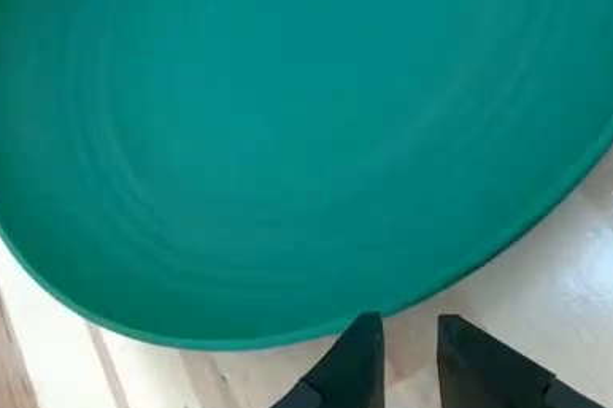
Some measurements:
The large dark green plate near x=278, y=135 left of the gripper? Answer yes or no.
=> yes
Compute the up-down displacement of the large dark green plate from the gripper's pointing axis in the gripper's frame. Give it in millimeters.
=> up by 30 mm
How far ahead of the fingertips is the large dark green plate, measured along the gripper's pointing direction, in millimeters?
=> 88 mm
